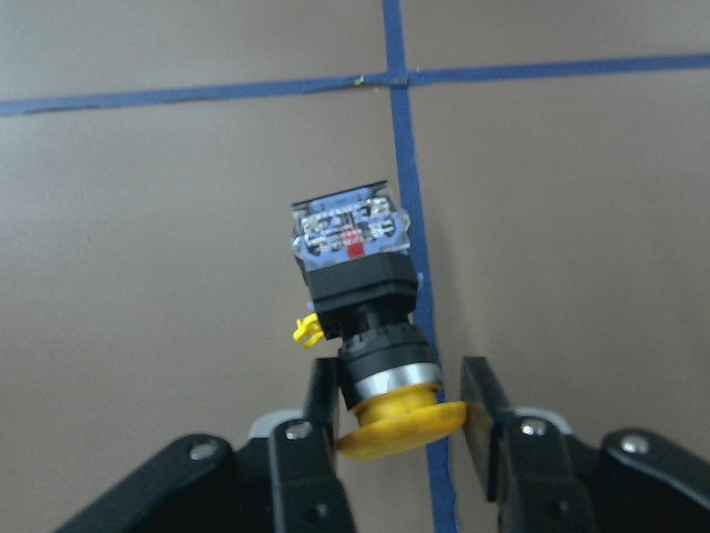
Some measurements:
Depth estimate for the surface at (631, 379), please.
187 millimeters
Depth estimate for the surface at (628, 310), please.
198 millimeters
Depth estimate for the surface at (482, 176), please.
222 millimeters
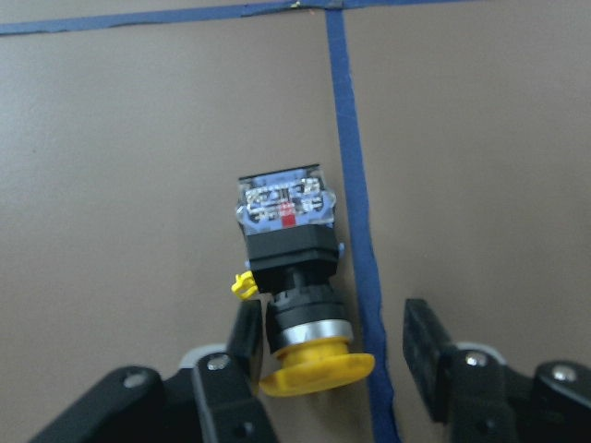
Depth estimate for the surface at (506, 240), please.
182 millimeters
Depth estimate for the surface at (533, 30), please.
228 millimeters
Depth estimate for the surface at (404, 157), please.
199 millimeters
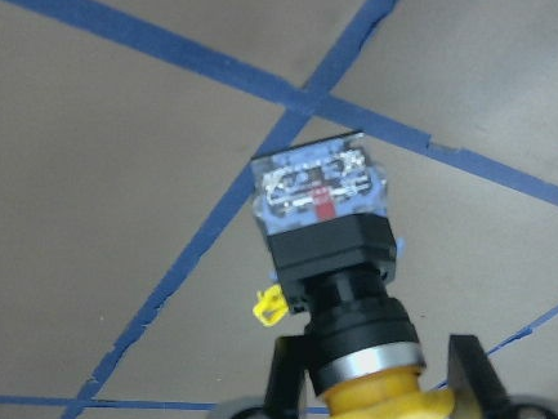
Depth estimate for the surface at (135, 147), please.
211 millimeters
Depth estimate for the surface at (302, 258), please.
148 millimeters
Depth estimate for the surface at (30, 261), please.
249 millimeters
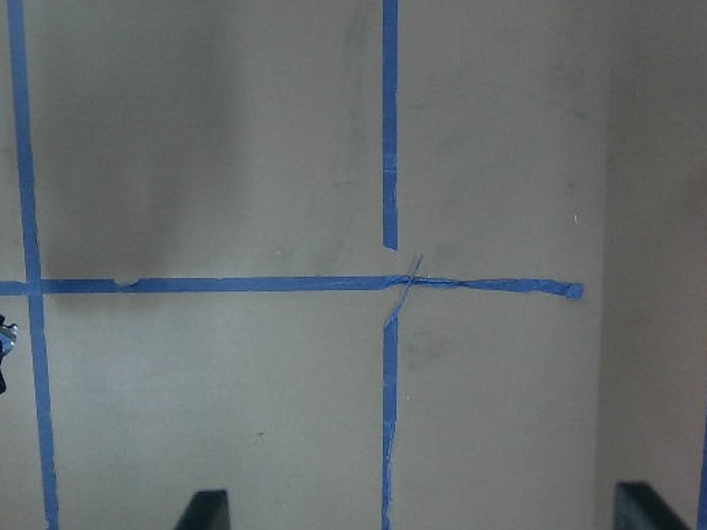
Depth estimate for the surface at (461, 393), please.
446 millimeters
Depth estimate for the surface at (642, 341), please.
442 millimeters
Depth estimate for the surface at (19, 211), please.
427 millimeters
